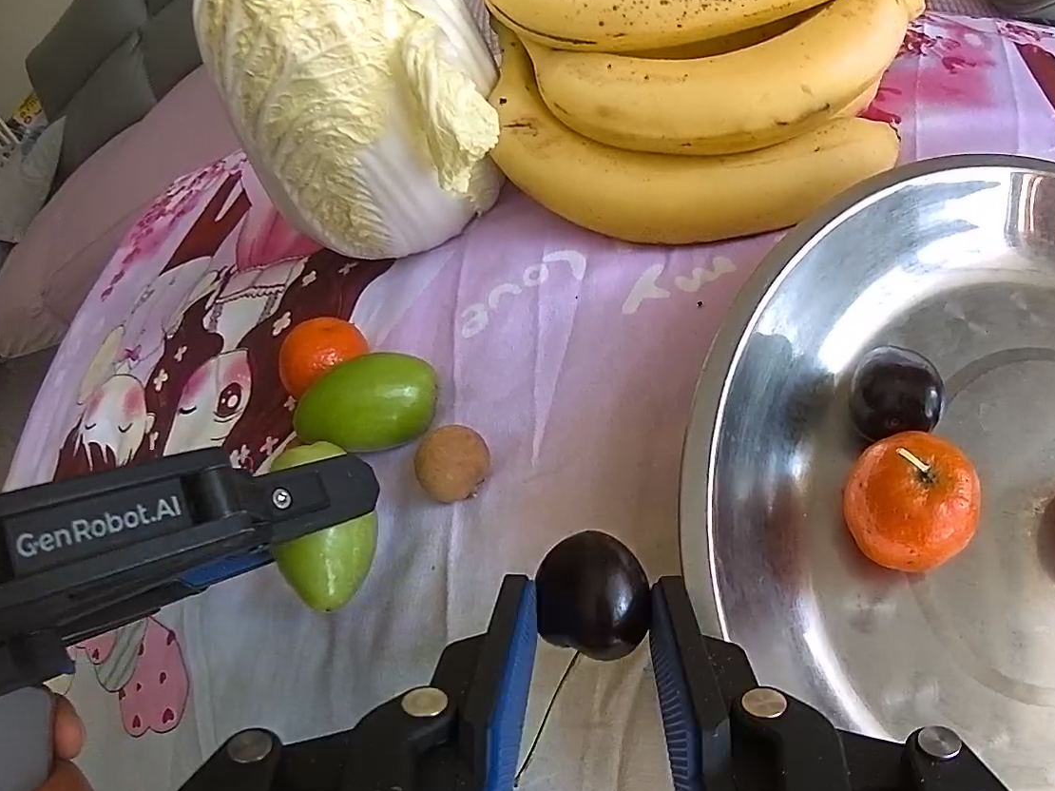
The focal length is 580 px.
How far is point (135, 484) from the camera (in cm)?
8.1
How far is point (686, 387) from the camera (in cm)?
19.0
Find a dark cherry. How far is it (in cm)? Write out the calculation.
Location: (593, 585)
Opposite edges: (589, 530), (597, 658)
Size in pixels = √((597 − 589)² + (658 − 530)²) = 128 px
Real size ≈ 2.7 cm
Depth = focal length × real size ÷ size in pixels = 580 × 2.7 ÷ 128 = 12.2 cm
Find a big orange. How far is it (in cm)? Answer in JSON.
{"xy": [910, 495], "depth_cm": 12.6}
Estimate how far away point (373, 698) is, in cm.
17.5
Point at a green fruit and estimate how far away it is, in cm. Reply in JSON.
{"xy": [376, 400], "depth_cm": 19.7}
